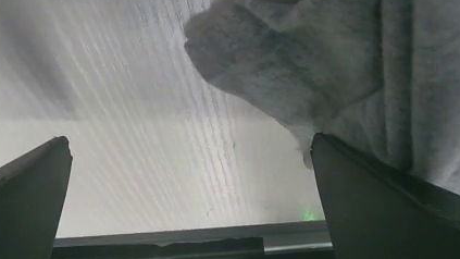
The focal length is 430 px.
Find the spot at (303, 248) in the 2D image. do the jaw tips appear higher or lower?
Higher.
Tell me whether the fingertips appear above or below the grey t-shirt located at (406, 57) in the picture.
Below.
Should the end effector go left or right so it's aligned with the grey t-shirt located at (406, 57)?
Right.
